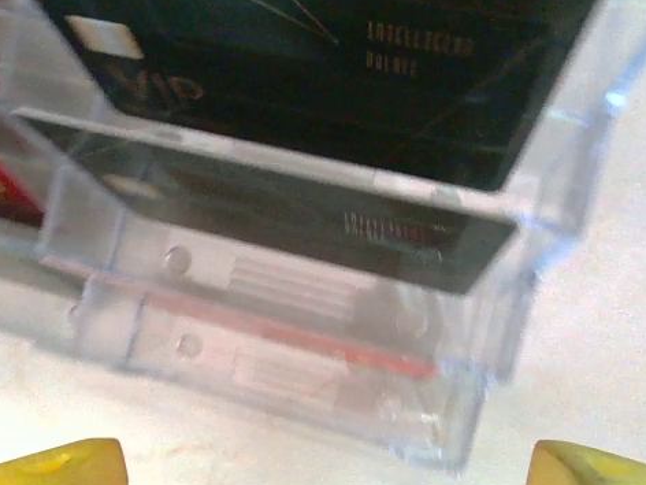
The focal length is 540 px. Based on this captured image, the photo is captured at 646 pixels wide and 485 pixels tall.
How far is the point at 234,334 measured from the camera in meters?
0.159

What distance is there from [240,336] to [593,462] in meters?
0.103

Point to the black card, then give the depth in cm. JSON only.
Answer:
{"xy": [323, 40], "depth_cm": 8.3}

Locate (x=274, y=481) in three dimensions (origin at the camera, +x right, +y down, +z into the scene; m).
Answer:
(-0.014, 0.069, 0.152)

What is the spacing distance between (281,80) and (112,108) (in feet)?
0.155

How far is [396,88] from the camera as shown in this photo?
0.088 metres

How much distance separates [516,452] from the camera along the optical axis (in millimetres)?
144

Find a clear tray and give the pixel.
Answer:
[539,204]

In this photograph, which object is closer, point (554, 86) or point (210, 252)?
point (554, 86)

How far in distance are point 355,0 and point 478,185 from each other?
47 millimetres

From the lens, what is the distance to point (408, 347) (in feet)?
0.494

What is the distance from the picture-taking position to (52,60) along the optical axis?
0.106 m

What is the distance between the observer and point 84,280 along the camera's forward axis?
0.168 meters

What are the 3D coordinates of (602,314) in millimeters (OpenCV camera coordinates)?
(76, 20, 145)

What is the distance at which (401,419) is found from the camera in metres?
0.149

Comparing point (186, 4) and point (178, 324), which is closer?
point (186, 4)

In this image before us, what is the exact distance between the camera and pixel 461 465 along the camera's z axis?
145 mm

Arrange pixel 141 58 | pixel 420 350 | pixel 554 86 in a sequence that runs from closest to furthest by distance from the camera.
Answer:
pixel 554 86
pixel 141 58
pixel 420 350

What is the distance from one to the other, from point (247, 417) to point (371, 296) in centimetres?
5.1
